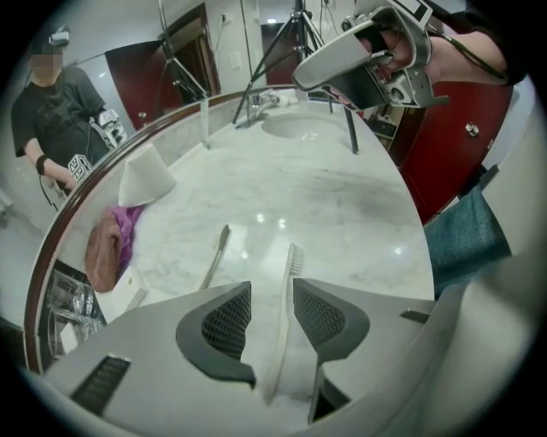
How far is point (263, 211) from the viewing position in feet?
0.617

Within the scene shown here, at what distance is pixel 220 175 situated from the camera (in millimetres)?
255

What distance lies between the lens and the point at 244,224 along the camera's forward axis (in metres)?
0.177

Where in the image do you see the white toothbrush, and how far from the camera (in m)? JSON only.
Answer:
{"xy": [281, 325], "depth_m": 0.103}

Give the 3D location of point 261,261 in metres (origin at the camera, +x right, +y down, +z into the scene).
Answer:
(-0.010, 0.053, 0.145)

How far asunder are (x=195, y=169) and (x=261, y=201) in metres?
0.213

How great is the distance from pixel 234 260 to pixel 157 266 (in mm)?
122

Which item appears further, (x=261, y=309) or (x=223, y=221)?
(x=223, y=221)

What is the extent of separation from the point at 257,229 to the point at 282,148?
0.240 m

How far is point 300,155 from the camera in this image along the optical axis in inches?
10.89

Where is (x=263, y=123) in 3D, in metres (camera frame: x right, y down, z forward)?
(-0.027, -0.390, 0.470)

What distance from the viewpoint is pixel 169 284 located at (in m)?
0.130

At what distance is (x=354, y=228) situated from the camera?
158mm

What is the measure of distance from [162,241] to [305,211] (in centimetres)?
22.7

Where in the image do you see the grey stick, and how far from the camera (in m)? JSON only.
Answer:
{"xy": [216, 259], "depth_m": 0.149}

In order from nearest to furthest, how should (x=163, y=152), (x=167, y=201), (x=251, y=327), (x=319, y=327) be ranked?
1. (x=319, y=327)
2. (x=251, y=327)
3. (x=167, y=201)
4. (x=163, y=152)

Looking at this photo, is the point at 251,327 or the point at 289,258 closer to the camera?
the point at 251,327

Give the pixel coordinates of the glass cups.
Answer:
[73, 300]

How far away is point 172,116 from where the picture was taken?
0.846 feet

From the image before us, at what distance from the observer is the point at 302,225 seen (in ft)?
0.552
